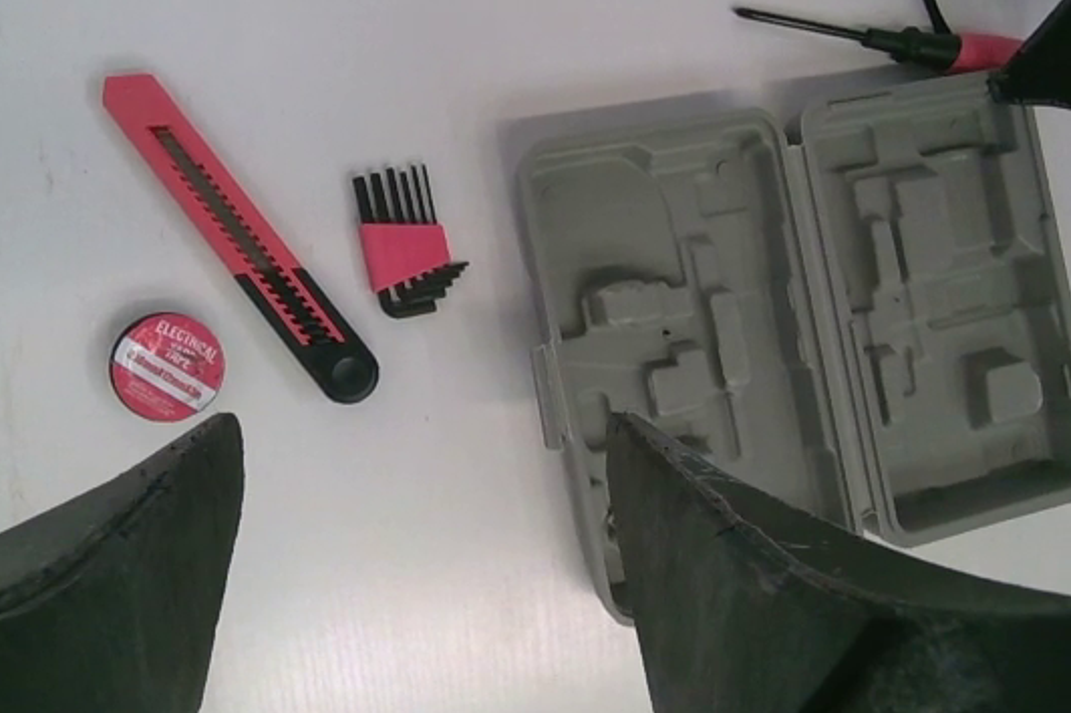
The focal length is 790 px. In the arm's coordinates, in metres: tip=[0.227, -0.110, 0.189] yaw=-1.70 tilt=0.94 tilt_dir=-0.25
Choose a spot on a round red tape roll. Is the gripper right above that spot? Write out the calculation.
Round red tape roll: pixel (168, 367)
Going straight down, the gripper lands at: (358, 406)
Offset right in the picture ~ -0.073 m
Offset up in the picture ~ 0.016 m
Picture right, in the arm's axes = (cos(yaw), sin(yaw)) = (cos(-1.70), sin(-1.70)) = (-0.129, -0.992)
Picture up, in the arm's axes = (-sin(yaw), cos(yaw)) = (0.992, -0.129)
Move = offset right * picture right + offset up * picture up = -0.073 * (-0.129, -0.992) + 0.016 * (0.992, -0.129) = (0.025, 0.070) m
Goal = tip + move = (0.227, -0.110) + (0.025, 0.070) = (0.252, -0.040) m
Length of the move = sqrt(0.025**2 + 0.070**2) = 0.074 m
Lined up (within 0.02 m)? 0.074 >= 0.02, so no
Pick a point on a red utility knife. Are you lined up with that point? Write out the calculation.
Red utility knife: pixel (238, 234)
Going straight down, the gripper lands at: (358, 406)
Offset right in the picture ~ -0.047 m
Offset up in the picture ~ 0.067 m
Picture right, in the arm's axes = (cos(yaw), sin(yaw)) = (cos(-1.70), sin(-1.70)) = (-0.129, -0.992)
Picture up, in the arm's axes = (-sin(yaw), cos(yaw)) = (0.992, -0.129)
Move = offset right * picture right + offset up * picture up = -0.047 * (-0.129, -0.992) + 0.067 * (0.992, -0.129) = (0.073, 0.038) m
Goal = tip + move = (0.227, -0.110) + (0.073, 0.038) = (0.300, -0.072) m
Length of the move = sqrt(0.073**2 + 0.038**2) = 0.082 m
Lined up (within 0.02 m)? 0.082 >= 0.02, so no
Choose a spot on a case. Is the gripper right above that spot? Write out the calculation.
Case: pixel (671, 154)
Going straight down, the gripper lands at: (358, 406)
Offset right in the picture ~ 0.135 m
Offset up in the picture ~ 0.106 m
Picture right, in the arm's axes = (cos(yaw), sin(yaw)) = (cos(-1.70), sin(-1.70)) = (-0.129, -0.992)
Picture up, in the arm's axes = (-sin(yaw), cos(yaw)) = (0.992, -0.129)
Move = offset right * picture right + offset up * picture up = 0.135 * (-0.129, -0.992) + 0.106 * (0.992, -0.129) = (0.088, -0.148) m
Goal = tip + move = (0.227, -0.110) + (0.088, -0.148) = (0.315, -0.258) m
Length of the move = sqrt(0.088**2 + (-0.148)**2) = 0.172 m
Lined up (within 0.02 m)? 0.172 >= 0.02, so no
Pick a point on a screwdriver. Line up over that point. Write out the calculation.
Screwdriver: pixel (912, 45)
Going straight down, the gripper lands at: (358, 406)
Offset right in the picture ~ 0.259 m
Offset up in the picture ~ 0.165 m
Picture right, in the arm's axes = (cos(yaw), sin(yaw)) = (cos(-1.70), sin(-1.70)) = (-0.129, -0.992)
Picture up, in the arm's axes = (-sin(yaw), cos(yaw)) = (0.992, -0.129)
Move = offset right * picture right + offset up * picture up = 0.259 * (-0.129, -0.992) + 0.165 * (0.992, -0.129) = (0.130, -0.278) m
Goal = tip + move = (0.227, -0.110) + (0.130, -0.278) = (0.357, -0.388) m
Length of the move = sqrt(0.130**2 + (-0.278)**2) = 0.307 m
Already lined up (within 0.02 m)? 0.307 >= 0.02, so no
